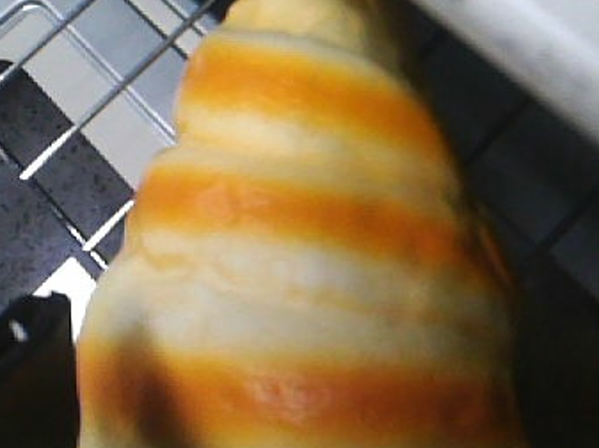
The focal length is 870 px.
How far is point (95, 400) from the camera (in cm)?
13.1
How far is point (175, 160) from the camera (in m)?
0.149
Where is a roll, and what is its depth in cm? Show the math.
Location: (306, 240)
Endpoints: (125, 239), (491, 239)
Span in pixels = 491 - 125 = 366 px
Physical span ~ 6.0 cm
Distance = focal length * physical span / span in pixels = 870 * 6.0 / 366 = 14.3 cm
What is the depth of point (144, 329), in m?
0.130
